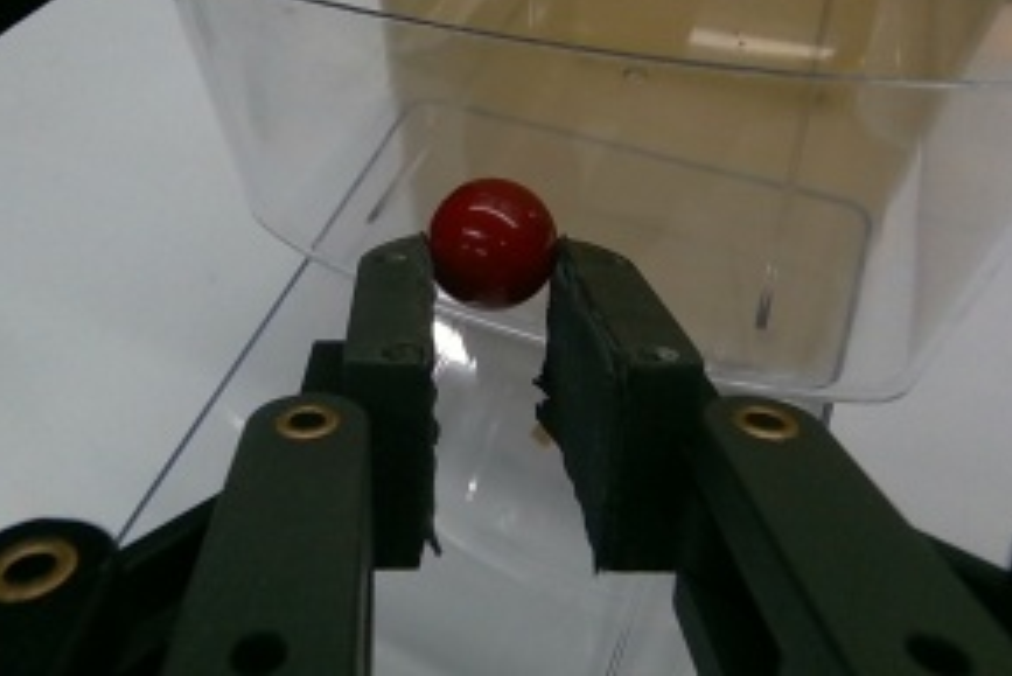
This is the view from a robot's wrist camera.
**Question:** The small glossy red ball at (488, 236) less wide than 0.033 meters? Format: JSON
**Answer:** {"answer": true}

**Question:** camera to the small glossy red ball at (488, 236) distance pls
(Unit: meters) Format: JSON
**Answer:** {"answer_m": 0.107}

